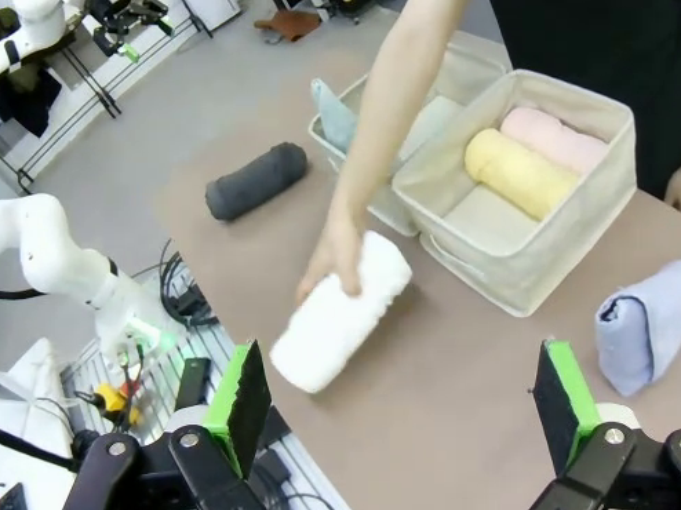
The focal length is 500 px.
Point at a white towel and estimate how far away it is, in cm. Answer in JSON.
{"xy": [332, 323], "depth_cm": 61.4}
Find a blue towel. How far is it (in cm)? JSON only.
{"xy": [643, 324], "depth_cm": 43.4}
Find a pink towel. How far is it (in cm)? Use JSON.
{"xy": [542, 131], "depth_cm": 70.8}
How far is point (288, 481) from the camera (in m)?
0.743
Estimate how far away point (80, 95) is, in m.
3.728
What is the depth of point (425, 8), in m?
0.634
